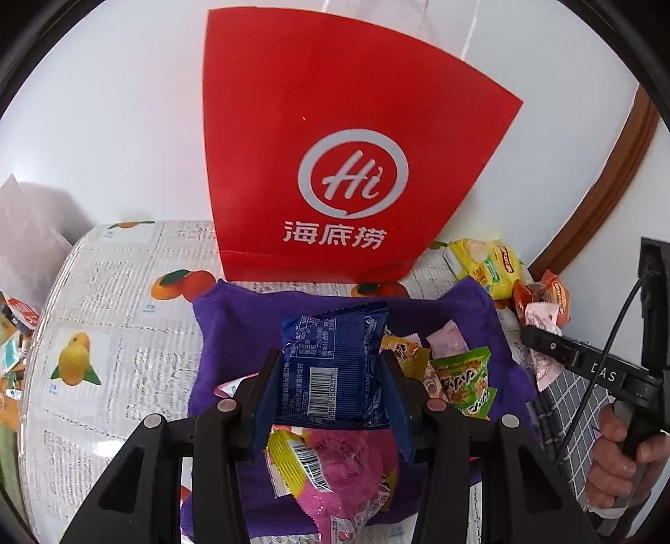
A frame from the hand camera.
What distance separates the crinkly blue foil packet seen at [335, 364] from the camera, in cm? 11.0 cm
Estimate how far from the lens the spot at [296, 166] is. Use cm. 16.7 cm
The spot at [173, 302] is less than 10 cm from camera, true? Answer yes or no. no
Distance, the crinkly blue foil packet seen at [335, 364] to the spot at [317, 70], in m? 0.159 m
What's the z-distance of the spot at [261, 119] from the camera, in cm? 13.2 cm
